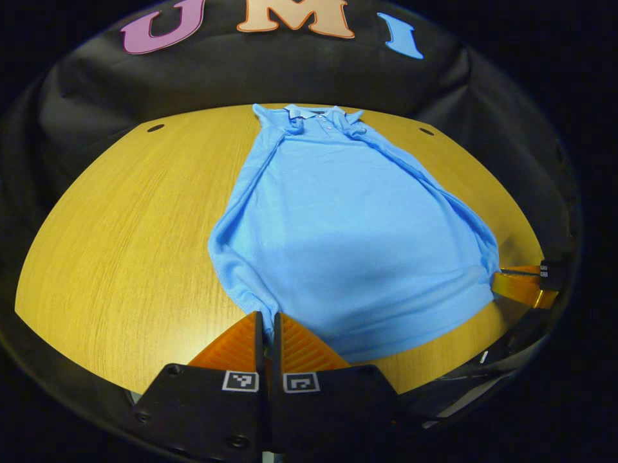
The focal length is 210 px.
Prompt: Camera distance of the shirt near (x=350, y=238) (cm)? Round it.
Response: Approximately 19 cm.

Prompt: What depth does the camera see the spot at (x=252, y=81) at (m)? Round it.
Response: I'd estimate 0.43 m.

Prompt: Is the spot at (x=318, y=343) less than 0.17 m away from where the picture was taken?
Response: Yep

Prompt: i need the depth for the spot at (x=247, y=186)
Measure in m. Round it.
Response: Maybe 0.22 m.

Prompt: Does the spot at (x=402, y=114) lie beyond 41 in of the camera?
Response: Nope

